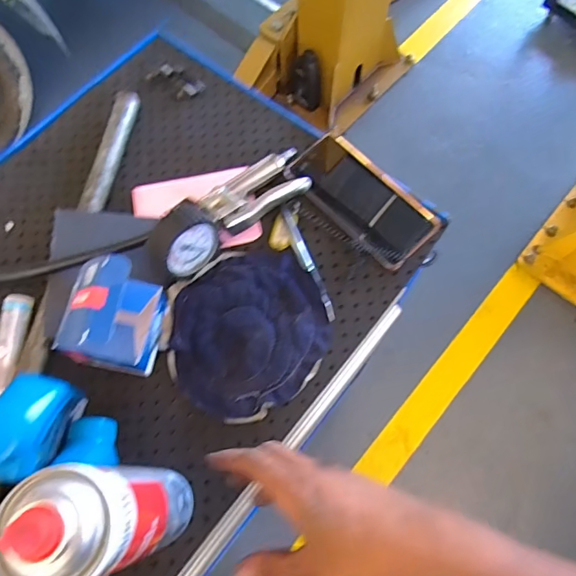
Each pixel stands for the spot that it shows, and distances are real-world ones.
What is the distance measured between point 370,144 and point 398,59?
31.2 cm

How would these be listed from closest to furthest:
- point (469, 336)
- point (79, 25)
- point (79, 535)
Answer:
point (79, 535) → point (469, 336) → point (79, 25)

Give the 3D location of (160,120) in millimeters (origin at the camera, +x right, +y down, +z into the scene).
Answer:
(-153, -201, 580)

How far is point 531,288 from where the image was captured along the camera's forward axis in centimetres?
146.0

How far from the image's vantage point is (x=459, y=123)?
5.681 feet

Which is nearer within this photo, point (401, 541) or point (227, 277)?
point (401, 541)

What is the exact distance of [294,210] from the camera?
52.3 centimetres

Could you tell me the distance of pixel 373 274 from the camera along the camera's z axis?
50.4 centimetres

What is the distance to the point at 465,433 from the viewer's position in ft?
4.345

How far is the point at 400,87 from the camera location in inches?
68.73

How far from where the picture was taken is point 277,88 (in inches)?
66.50

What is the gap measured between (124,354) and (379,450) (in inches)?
42.12

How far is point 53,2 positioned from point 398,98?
1.446 m

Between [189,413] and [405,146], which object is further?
[405,146]

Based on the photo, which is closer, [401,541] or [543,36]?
[401,541]

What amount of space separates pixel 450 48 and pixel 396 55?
229mm

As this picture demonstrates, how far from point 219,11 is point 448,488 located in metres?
1.946

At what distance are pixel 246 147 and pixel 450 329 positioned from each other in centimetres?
148.8

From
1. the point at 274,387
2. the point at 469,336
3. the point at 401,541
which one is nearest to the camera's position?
the point at 401,541

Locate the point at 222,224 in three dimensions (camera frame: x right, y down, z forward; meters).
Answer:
(-0.068, -0.065, 0.492)

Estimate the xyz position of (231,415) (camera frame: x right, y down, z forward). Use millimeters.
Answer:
(-54, 123, 452)

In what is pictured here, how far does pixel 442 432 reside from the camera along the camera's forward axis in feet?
4.371

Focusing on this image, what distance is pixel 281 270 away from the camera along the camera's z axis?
0.499 metres
